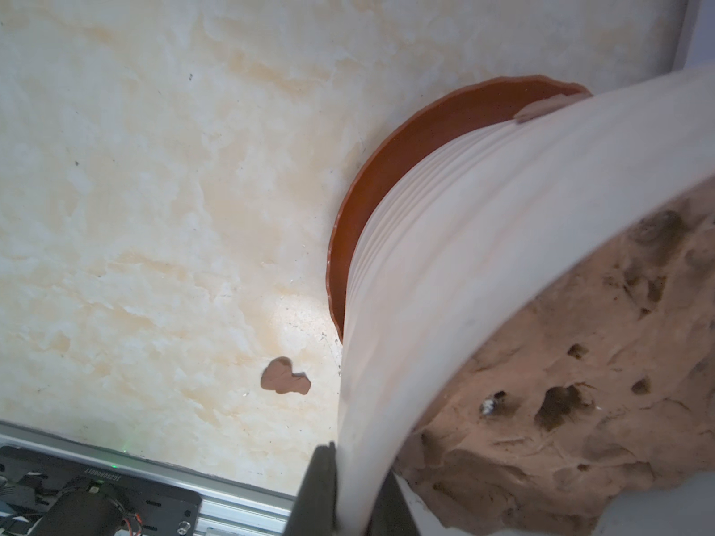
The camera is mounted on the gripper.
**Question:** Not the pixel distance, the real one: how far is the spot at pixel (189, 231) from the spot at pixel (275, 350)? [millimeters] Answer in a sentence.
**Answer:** The spot at pixel (189, 231) and the spot at pixel (275, 350) sit about 110 millimeters from each other.

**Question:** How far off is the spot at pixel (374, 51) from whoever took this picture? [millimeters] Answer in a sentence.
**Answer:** The camera is separated from the spot at pixel (374, 51) by 177 millimeters.

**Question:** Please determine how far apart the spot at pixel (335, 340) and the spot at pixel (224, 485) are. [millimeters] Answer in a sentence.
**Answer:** The vector from the spot at pixel (335, 340) to the spot at pixel (224, 485) has a length of 212 millimeters.

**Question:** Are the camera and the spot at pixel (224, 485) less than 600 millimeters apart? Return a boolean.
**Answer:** True

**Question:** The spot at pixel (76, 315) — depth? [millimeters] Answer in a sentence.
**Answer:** In camera coordinates, the spot at pixel (76, 315) has a depth of 227 millimeters.

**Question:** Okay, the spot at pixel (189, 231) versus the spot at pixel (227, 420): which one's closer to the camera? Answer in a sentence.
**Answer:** Between the spot at pixel (189, 231) and the spot at pixel (227, 420), the one closer to the camera is the spot at pixel (189, 231).

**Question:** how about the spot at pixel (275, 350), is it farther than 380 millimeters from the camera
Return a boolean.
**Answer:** False

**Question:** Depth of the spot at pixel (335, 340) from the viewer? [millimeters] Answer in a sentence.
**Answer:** Looking through the camera, the spot at pixel (335, 340) is about 242 millimeters away.

